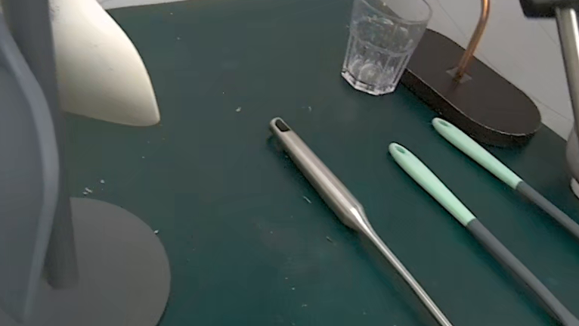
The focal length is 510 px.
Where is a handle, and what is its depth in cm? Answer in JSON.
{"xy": [413, 167], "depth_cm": 48.2}
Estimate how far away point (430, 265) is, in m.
0.418
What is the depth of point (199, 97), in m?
0.497
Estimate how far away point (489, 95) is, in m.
0.585
